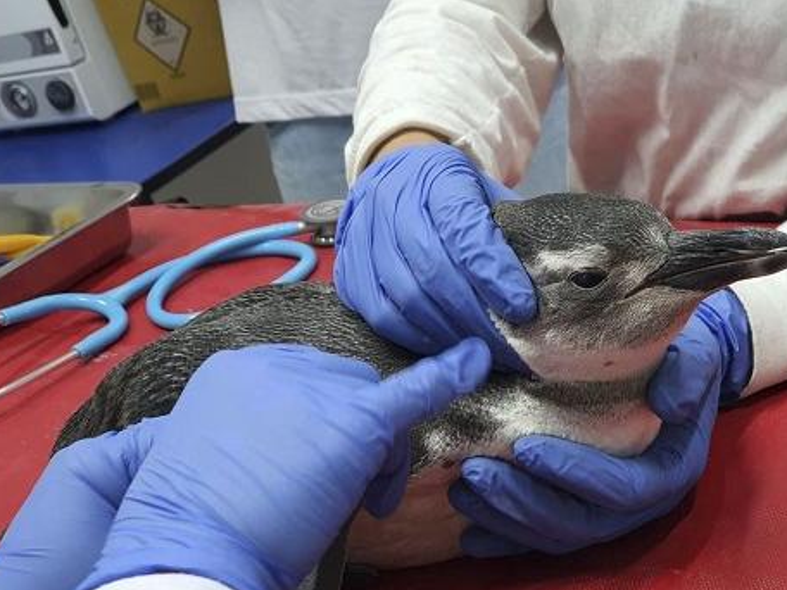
(1) Say the depth of the blue nitrile glove at (599, 480). (Unit: cm) Leave out the unit.
Solution: 59.6
(2) Say the depth of the penguin. (Unit: cm) Leave out the unit.
Solution: 58.1
